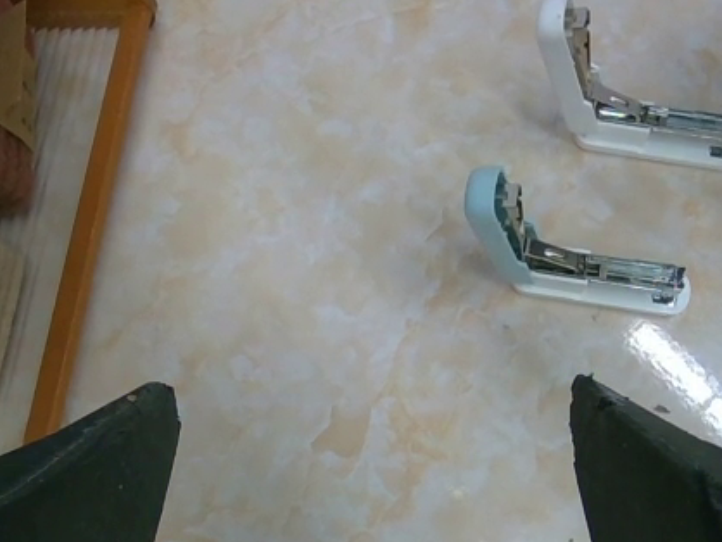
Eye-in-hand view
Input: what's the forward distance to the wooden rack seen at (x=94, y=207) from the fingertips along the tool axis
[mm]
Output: 259 millimeters
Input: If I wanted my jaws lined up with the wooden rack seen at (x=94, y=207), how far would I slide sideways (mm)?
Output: left by 184 millimeters
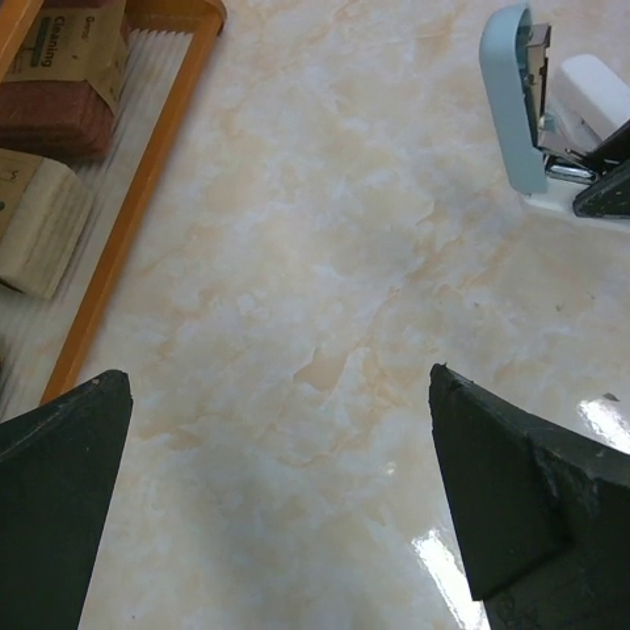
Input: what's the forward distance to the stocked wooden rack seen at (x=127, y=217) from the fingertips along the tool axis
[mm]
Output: 248 millimeters
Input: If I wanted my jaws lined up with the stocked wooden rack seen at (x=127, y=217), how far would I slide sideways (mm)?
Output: left by 122 millimeters
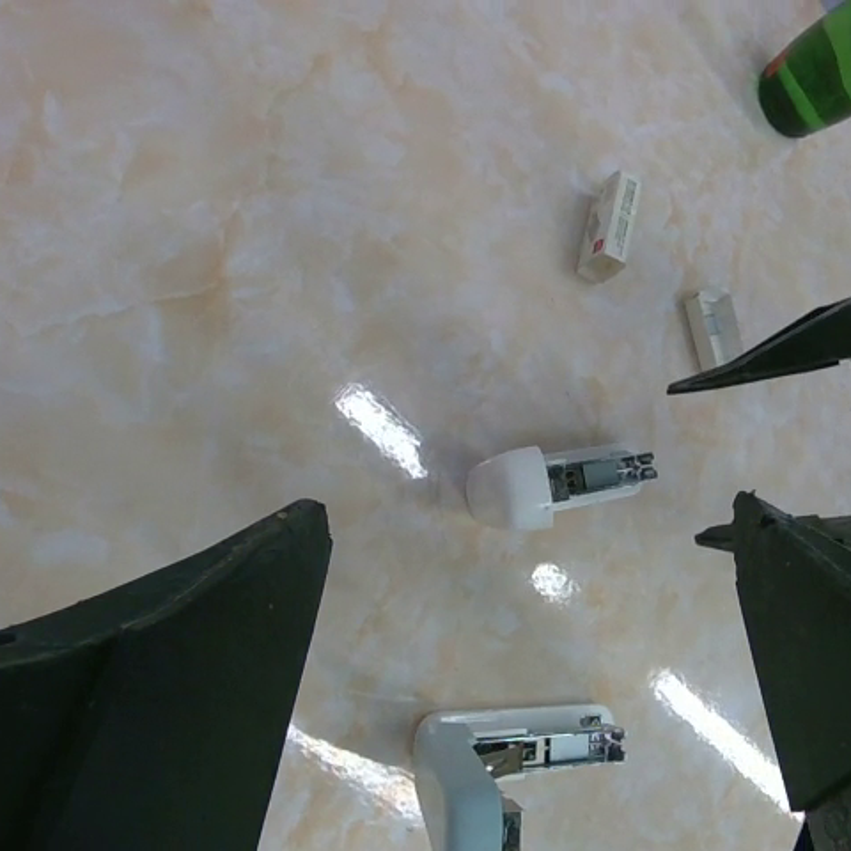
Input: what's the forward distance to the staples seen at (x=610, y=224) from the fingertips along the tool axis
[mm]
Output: 245 millimeters
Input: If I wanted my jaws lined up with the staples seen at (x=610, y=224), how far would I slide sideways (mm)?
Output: right by 45 millimeters
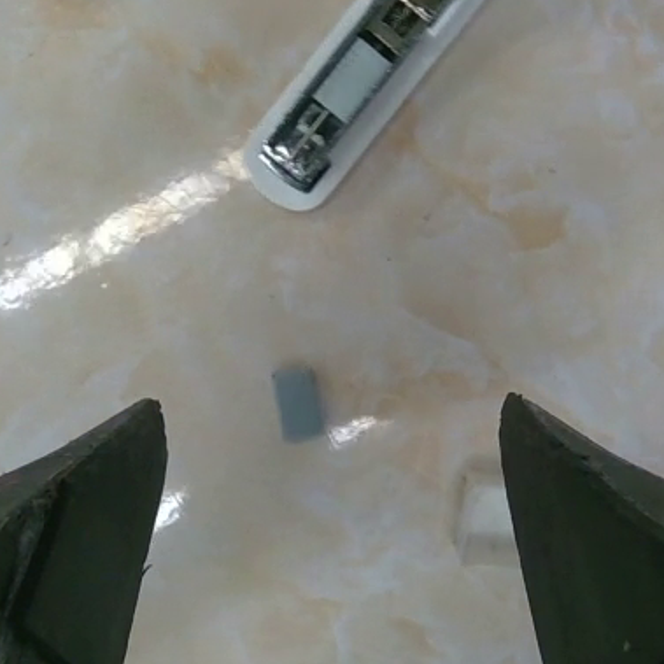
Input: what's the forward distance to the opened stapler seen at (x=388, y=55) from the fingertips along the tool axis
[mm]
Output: 98 millimeters
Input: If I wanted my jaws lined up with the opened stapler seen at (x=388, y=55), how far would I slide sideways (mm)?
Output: right by 14 millimeters
